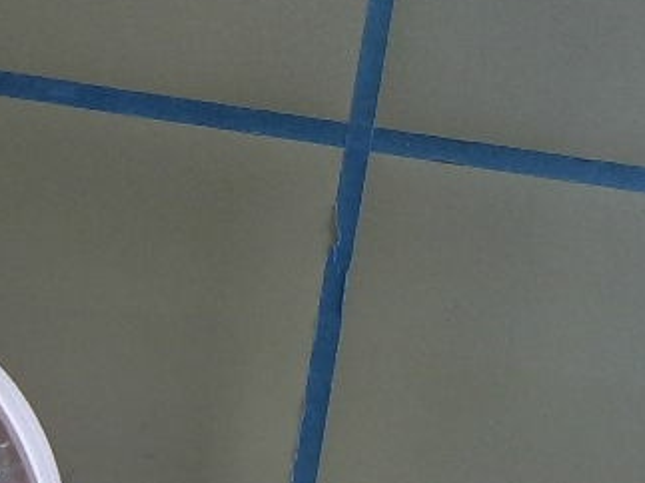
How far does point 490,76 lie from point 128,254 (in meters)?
0.16

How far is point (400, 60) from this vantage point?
0.37 meters

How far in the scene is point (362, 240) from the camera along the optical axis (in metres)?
0.37

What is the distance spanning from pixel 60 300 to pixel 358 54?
0.15 meters

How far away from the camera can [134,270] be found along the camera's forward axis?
14.58 inches

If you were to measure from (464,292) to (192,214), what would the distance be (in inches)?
4.45

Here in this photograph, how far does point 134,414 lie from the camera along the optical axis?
14.51 inches

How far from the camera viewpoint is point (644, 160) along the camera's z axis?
36.8cm

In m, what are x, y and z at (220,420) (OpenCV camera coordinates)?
(-0.041, 0.072, 0.368)

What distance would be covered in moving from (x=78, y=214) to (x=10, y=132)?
4.3 centimetres

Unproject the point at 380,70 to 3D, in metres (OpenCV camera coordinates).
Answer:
(0.023, -0.068, 0.371)

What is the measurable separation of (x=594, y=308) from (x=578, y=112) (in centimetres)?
7.8

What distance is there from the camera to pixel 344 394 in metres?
0.37

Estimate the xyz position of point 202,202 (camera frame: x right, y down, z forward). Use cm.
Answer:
(-4.8, -1.6, 37.1)

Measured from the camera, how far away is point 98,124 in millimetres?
372

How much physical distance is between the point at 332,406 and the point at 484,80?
143 millimetres

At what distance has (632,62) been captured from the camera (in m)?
0.37

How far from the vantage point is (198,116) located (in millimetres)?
372
